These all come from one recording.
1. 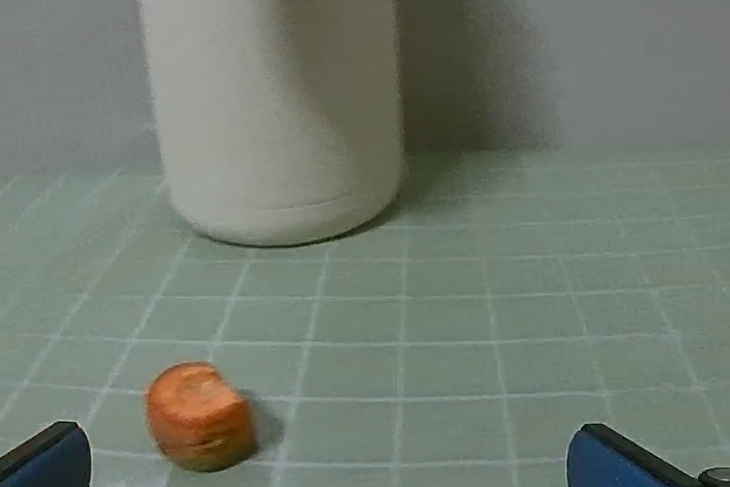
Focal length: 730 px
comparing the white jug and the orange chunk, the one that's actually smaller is the orange chunk.
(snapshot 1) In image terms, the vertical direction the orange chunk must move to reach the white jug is up.
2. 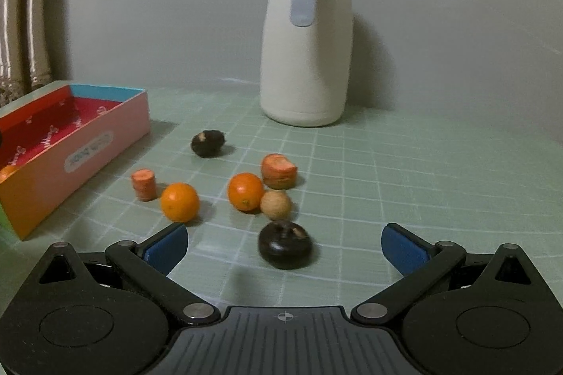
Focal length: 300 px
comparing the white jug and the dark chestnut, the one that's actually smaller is the dark chestnut.
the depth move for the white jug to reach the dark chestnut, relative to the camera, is closer
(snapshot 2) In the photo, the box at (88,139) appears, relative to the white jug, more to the left.
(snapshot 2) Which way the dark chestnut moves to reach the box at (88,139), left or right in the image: left.
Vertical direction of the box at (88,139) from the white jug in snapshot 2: down
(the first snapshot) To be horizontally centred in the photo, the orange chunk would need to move right.
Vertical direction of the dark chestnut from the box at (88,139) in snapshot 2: down
